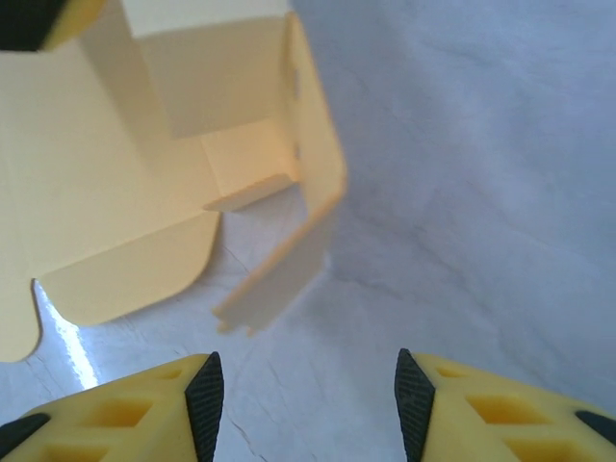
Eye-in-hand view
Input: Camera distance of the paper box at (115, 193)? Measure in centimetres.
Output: 20 centimetres from the camera.
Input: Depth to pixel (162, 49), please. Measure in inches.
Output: Looks like 4 inches.
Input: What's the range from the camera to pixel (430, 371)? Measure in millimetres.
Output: Roughly 78 millimetres.
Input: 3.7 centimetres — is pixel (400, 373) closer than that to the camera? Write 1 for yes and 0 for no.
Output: 0
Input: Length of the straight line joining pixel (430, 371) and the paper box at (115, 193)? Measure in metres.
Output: Around 0.18 metres, point to point.
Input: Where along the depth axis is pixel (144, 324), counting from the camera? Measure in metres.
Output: The camera is 0.18 metres from pixel (144, 324).
